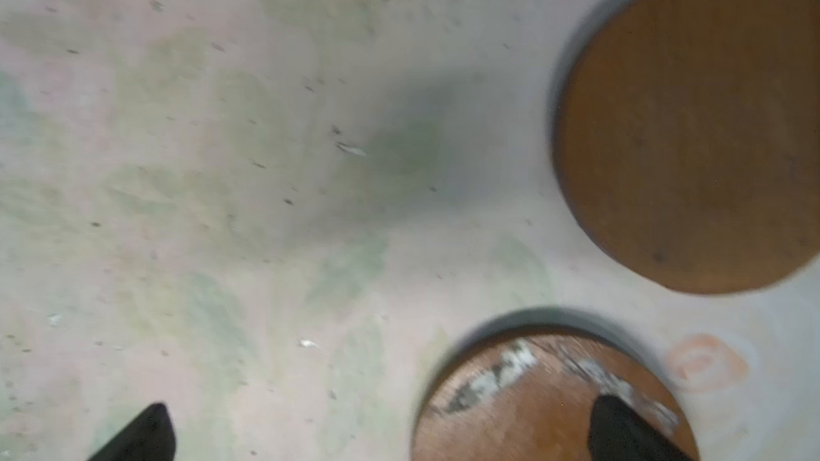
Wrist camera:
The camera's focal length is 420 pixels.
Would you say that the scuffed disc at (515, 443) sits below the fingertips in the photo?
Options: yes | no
yes
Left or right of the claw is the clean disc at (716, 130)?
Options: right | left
right
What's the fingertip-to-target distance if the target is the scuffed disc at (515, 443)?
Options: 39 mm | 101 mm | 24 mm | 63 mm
101 mm
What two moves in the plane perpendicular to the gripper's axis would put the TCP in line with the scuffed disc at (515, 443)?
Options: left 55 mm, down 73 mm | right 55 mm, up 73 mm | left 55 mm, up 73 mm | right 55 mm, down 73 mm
right 55 mm, down 73 mm
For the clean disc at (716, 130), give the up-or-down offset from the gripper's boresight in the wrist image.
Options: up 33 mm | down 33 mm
up 33 mm
